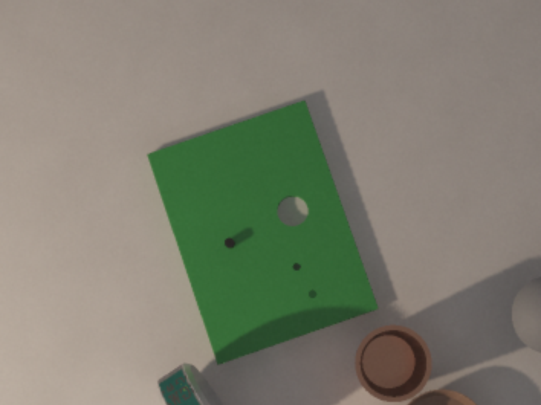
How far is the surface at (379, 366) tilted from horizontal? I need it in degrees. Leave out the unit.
0

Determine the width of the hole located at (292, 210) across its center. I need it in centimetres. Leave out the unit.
2.9

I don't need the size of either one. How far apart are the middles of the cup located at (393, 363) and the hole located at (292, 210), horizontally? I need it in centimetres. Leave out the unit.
16.5

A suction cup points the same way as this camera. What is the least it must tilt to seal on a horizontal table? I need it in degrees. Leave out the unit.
8

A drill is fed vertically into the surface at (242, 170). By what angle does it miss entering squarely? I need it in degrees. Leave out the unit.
0

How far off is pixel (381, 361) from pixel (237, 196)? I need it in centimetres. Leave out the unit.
20.3

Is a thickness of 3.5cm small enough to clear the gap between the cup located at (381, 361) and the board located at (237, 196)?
No

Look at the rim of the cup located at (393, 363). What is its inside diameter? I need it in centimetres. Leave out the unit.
5.7

